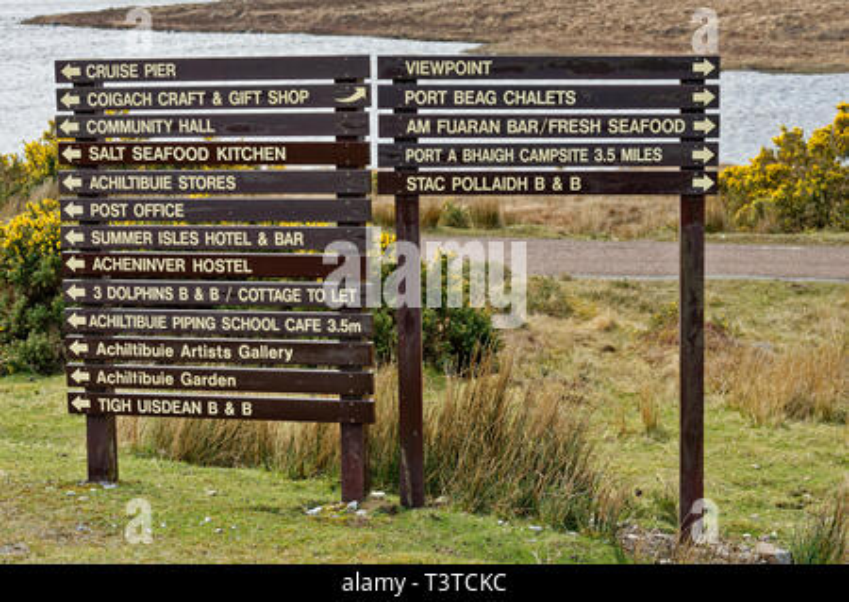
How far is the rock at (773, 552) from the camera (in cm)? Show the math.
Edge pixels: (754, 549), (792, 559)
True size ≈ 19.3 cm
Size in pixels = √((792 - 754)² + (559 - 549)²) = 39 px
Focal length ≈ 1240 px
Depth = focal length · true size / size in pixels = 1240 · 19.3 / 39 = 613.6 cm
